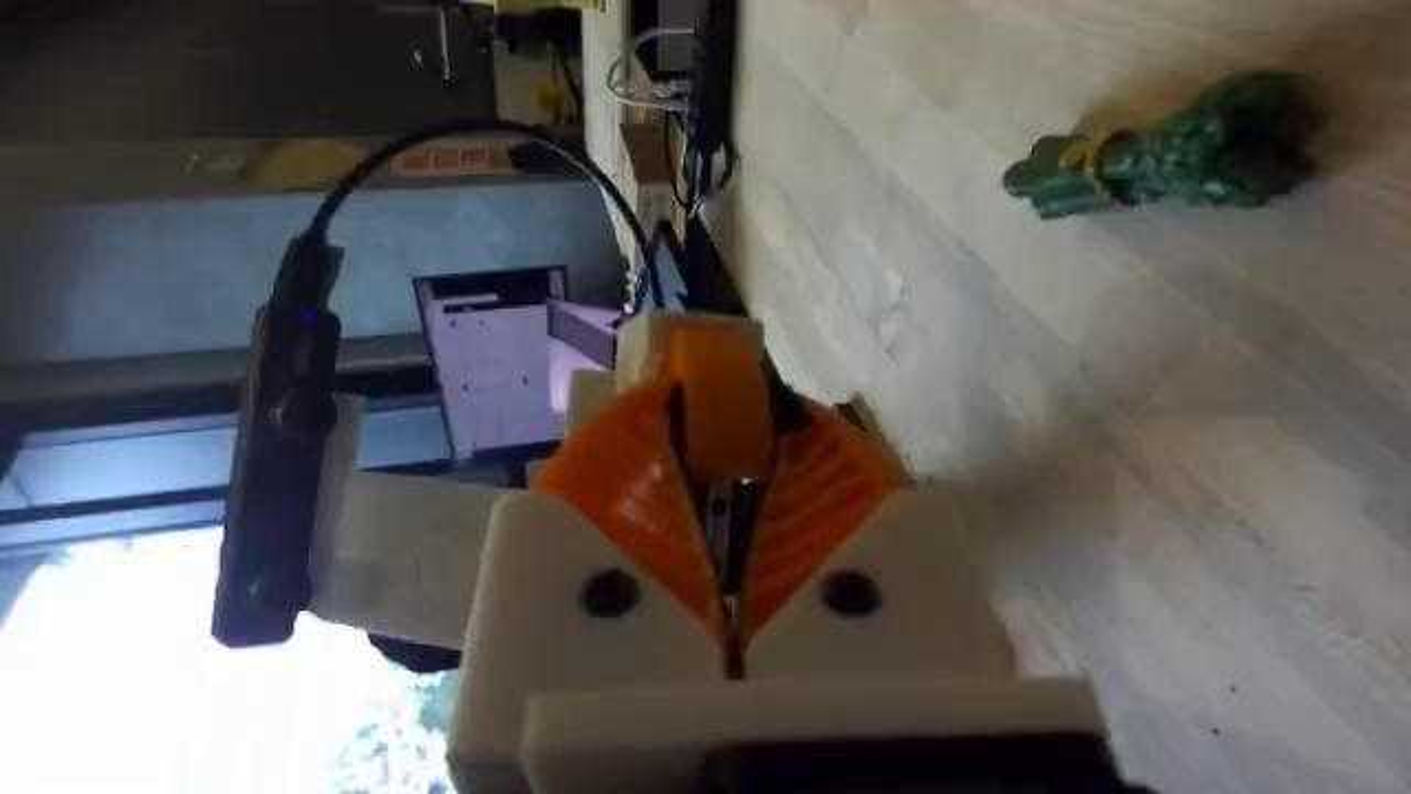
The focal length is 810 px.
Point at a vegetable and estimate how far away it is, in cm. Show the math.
Position in the image: (1169, 151)
Edges: (1034, 210), (1317, 118)
Apparent size = √((1317 - 1034)² + (210 - 118)²) = 298 px
Physical size ≈ 8.9 cm
Distance from the camera = focal length · physical size / apparent size = 810 · 8.9 / 298 = 24.2 cm
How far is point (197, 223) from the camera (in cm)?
267.0
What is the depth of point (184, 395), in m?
2.77
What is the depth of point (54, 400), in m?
2.68
